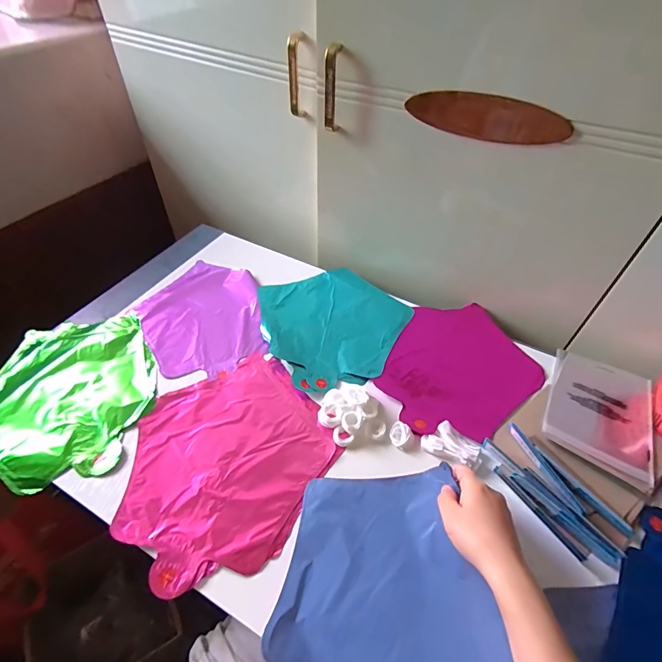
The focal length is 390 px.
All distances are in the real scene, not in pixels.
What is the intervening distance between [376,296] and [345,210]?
156mm

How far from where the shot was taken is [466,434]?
0.494 meters

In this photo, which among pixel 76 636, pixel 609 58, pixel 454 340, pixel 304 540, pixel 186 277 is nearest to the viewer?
pixel 304 540

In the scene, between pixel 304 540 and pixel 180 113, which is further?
pixel 180 113

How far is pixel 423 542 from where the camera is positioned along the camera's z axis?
0.405 m

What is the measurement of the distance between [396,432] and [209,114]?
1060 mm

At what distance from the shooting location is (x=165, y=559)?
38.9cm

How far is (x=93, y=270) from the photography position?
1.199 metres

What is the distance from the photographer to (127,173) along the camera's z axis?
3.828 ft

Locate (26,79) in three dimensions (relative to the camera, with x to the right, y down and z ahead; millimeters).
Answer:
(-647, -533, 825)

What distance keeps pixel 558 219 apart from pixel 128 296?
743 mm

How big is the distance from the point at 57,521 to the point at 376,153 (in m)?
0.976

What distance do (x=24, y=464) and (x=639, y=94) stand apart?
127.9cm

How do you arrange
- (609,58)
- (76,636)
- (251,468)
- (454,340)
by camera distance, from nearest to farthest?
1. (251,468)
2. (454,340)
3. (76,636)
4. (609,58)

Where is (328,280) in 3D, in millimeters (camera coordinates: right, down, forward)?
(-4, -89, 693)

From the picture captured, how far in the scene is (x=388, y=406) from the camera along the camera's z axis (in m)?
0.515

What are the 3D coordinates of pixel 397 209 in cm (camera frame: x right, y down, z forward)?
(11.3, -20.7, 66.1)

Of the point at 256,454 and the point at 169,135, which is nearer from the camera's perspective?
the point at 256,454

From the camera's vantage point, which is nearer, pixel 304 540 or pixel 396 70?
pixel 304 540

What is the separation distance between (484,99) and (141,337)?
0.569 m

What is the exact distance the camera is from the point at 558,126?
1.480 feet

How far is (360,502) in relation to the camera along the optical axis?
43.2 centimetres

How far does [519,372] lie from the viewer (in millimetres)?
568
